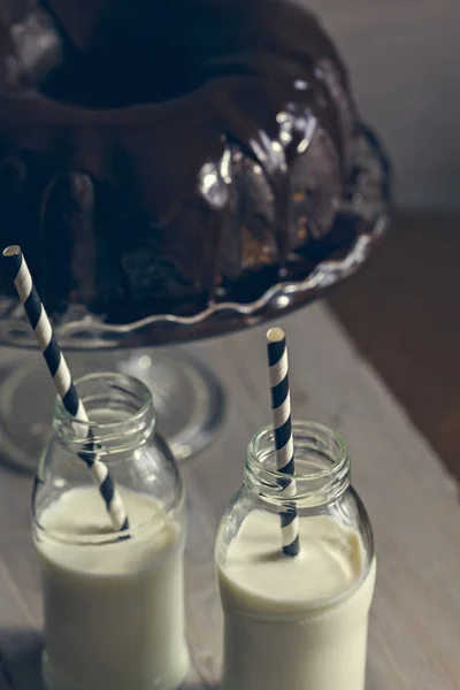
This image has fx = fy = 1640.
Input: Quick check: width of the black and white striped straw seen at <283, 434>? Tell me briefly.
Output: Approximately 0.5 centimetres.
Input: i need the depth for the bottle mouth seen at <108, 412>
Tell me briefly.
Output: It's 62.1 centimetres away.
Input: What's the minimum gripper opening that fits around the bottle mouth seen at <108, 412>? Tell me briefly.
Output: Around 3.7 centimetres across.
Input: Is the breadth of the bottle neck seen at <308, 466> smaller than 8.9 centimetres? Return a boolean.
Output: true
